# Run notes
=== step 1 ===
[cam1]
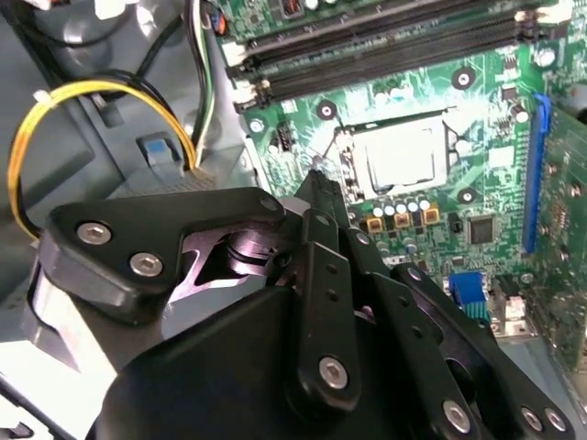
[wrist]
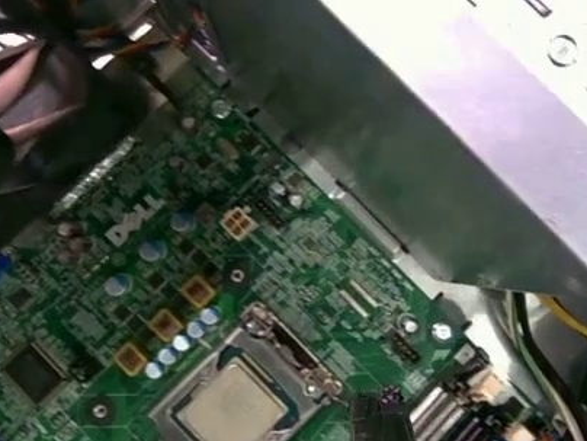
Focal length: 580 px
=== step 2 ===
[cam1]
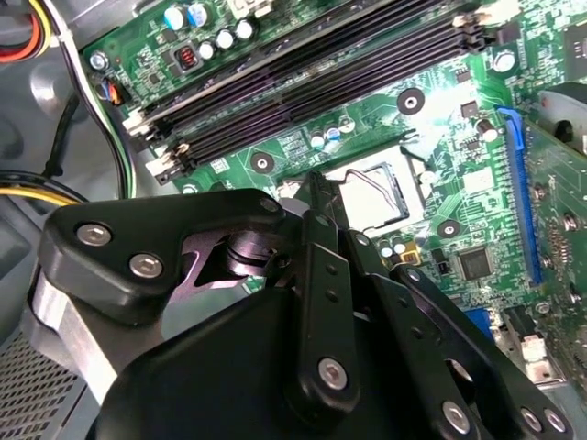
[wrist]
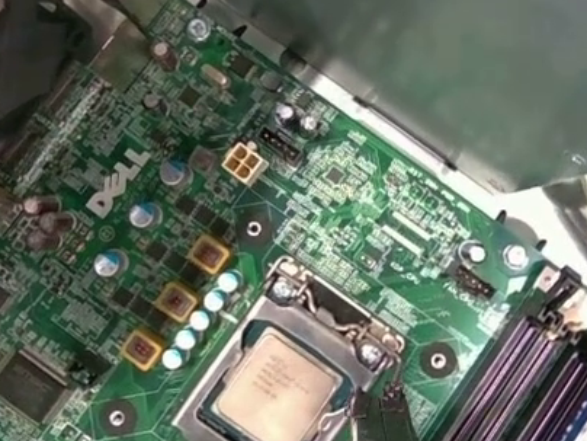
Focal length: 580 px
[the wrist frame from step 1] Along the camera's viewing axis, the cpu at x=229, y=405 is 23.3 cm out.
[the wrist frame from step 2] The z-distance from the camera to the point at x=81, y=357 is 19.6 cm.
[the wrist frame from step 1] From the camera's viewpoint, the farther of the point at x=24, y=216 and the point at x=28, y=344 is the point at x=28, y=344.
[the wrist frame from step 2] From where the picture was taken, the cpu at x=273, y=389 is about 18.8 cm away.
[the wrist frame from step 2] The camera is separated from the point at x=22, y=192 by 19.9 cm.
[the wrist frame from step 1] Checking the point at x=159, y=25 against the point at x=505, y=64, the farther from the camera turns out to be the point at x=159, y=25.
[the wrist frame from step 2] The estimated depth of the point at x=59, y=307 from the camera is 19.8 cm.
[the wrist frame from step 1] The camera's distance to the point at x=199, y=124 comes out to 24.8 cm.
